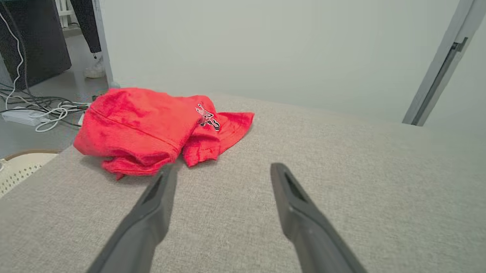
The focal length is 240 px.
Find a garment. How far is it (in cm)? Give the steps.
Pixel: (144, 125)
Edge pixels: (81, 127), (232, 145)
Apparent size = √((232 - 81)² + (145 - 127)²) = 152 px
Physical size ≈ 17.6 cm
Distance = focal length × physical size / apparent size = 240 × 17.6 / 152 = 27.8 cm
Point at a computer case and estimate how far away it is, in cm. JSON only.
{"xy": [36, 27], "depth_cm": 127.4}
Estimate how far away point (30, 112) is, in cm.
109.3
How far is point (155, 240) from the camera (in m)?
0.078
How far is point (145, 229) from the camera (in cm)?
7.3
